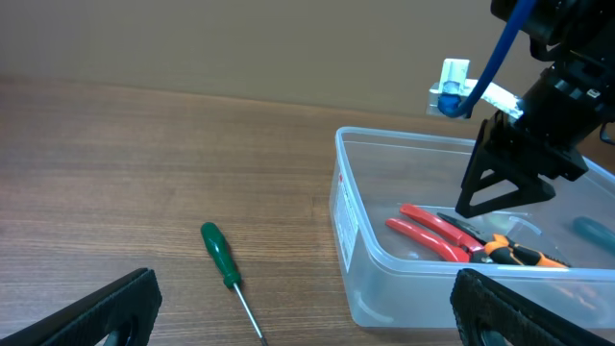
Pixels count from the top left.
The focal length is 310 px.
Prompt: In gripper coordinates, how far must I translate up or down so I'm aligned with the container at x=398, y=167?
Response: It's 8.1 centimeters down.

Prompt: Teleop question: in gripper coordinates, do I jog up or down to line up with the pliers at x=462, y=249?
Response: It's down in the gripper's frame.

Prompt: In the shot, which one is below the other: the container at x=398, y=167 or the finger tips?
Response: The finger tips appear below the container at x=398, y=167 in the shot.

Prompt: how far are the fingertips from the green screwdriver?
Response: It measures 21.1 centimeters.

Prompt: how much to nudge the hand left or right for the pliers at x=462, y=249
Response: It's 16.2 centimeters right.

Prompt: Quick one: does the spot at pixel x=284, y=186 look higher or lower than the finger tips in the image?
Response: In the image, the spot at pixel x=284, y=186 appears higher than the finger tips.

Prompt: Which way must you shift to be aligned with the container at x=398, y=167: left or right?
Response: My answer: right.

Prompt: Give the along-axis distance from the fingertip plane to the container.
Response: Close to 25.8 centimeters.

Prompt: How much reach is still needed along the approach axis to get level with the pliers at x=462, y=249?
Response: 18.8 centimeters in the pointing direction.

